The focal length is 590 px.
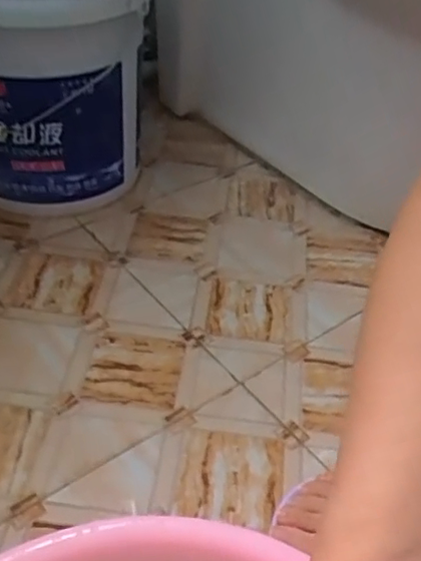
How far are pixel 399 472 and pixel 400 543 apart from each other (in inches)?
1.23

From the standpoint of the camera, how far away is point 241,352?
1.936 ft

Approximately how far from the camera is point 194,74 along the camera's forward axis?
1051mm

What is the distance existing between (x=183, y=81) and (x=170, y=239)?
455 mm

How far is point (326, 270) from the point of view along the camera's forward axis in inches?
27.61

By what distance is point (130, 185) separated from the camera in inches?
30.75

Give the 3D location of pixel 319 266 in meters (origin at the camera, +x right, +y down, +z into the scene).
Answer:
(0.130, -0.014, 0.708)

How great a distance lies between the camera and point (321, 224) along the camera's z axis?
76.3cm

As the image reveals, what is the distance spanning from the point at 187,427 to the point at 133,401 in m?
0.058

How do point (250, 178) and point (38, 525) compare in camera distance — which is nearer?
point (38, 525)

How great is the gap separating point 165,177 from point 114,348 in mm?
304

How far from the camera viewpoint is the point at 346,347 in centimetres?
60.7

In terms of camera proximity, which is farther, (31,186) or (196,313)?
(31,186)

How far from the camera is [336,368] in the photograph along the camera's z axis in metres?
0.584

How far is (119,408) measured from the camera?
530mm

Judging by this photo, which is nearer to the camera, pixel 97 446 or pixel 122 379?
pixel 97 446

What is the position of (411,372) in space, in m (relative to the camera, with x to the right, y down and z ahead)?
(0.097, 0.044, 0.277)

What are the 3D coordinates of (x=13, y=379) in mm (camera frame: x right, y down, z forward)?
(-183, 93, 545)

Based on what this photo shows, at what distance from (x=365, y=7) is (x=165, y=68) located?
0.369 meters

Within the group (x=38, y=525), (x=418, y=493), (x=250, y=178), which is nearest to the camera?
(x=418, y=493)

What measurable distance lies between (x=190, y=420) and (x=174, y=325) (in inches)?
4.77

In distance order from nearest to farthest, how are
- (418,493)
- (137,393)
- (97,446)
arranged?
(418,493) < (97,446) < (137,393)

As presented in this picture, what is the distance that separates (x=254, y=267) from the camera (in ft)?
2.259
